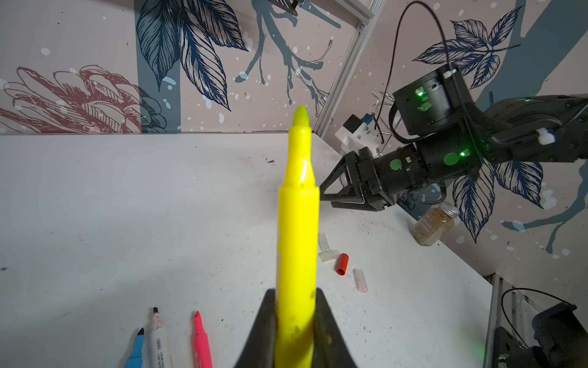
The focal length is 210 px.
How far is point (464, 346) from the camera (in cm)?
36.3
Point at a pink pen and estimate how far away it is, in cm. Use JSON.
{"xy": [201, 348], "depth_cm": 22.4}
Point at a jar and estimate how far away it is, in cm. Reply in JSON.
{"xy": [435, 221], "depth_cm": 51.7}
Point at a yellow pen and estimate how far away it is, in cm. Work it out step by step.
Location: (299, 200)
Edge pixels: (278, 236), (317, 237)
Apparent span = √((317 − 278)² + (237 − 236)²) = 39 px
Actual span ≈ 1.3 cm
Depth = focal length × actual span / apparent span = 210 × 1.3 / 39 = 7.0 cm
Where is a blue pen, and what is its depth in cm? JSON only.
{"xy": [135, 354], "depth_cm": 20.3}
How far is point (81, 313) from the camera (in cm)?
21.9
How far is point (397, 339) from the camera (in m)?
0.33
